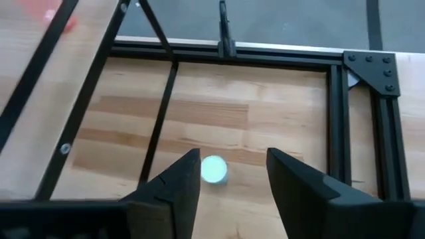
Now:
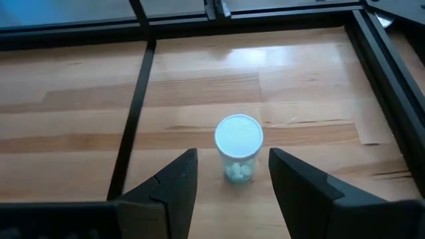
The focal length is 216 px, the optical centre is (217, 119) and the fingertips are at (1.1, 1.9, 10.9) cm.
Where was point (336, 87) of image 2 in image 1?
[301, 127]
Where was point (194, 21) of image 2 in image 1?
[207, 55]
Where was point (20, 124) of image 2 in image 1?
[85, 118]
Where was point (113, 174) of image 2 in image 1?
[143, 166]
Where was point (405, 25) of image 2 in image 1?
[368, 86]
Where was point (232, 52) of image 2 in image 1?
[233, 83]
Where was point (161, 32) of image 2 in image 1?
[182, 57]
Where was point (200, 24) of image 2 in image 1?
[211, 58]
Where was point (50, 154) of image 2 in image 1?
[105, 144]
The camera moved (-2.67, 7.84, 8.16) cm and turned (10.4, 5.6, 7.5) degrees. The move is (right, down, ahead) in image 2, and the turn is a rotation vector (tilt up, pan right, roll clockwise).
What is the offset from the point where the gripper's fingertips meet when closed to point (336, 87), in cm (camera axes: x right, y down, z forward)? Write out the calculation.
Same point in image 1: (301, 127)
Lens distortion: small
Without the rotation = (301, 127) rotated by (-10.4, -5.6, -7.5) degrees = (282, 156)
Disparity in y = 156 - 87 = 69 px
Pixels from centre = 156 - 119 = 37 px
Depth = (focal length * move down - pixels from centre * move ahead) / disparity = (216 * 7.84 - 37 * 8.16) / 69 = (1693.44 - 301.92) / 69 = 1391.52 / 69 = 20.2 cm
Right of the camera = (x - centre x) * depth / focal length = (336 - 217) * 20.2 / 216 = 11.1 cm
Down from the camera = (y - centre y) * depth / focal length = (87 - 119) * 20.2 / 216 = -3.0 cm
Offset = (right, down, depth) - fingertips = (11.1, -3.0, 20.2) - (1.1, 1.9, 10.9) = (10.0, -4.9, 9.3) cm
Would closing now pinch that exact spot? no
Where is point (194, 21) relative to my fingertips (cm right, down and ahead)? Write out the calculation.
Same point in image 1: (207, 55)
Lens distortion: small
Without the rotation = (207, 55) rotated by (-10.4, -5.6, -7.5) degrees = (181, 99)
Disparity in y = 99 - 21 = 78 px
Pixels from centre = 99 - 119 = -20 px
Depth = (focal length * move down - pixels from centre * move ahead) / disparity = (216 * 7.84 - (-20) * 8.16) / 78 = (1693.44 - (-163.2)) / 78 = 1856.64 / 78 = 23.8 cm
Right of the camera = (x - centre x) * depth / focal length = (194 - 217) * 23.8 / 216 = -2.5 cm
Down from the camera = (y - centre y) * depth / focal length = (21 - 119) * 23.8 / 216 = -10.8 cm
Offset = (right, down, depth) - fingertips = (-2.5, -10.8, 23.8) - (1.1, 1.9, 10.9) = (-3.6, -12.7, 12.9) cm
Would closing now pinch that exact spot? no
